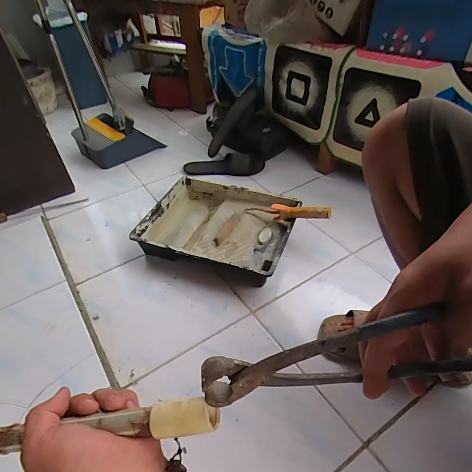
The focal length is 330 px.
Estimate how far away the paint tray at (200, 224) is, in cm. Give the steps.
Opposite edges: (146, 213), (283, 252)
Physical size ≈ 36.1 cm
Apparent size = √((283 - 146)² + (252 - 213)²) = 142 px
Distance from the camera = focal length · physical size / apparent size = 330 · 36.1 / 142 = 83.9 cm
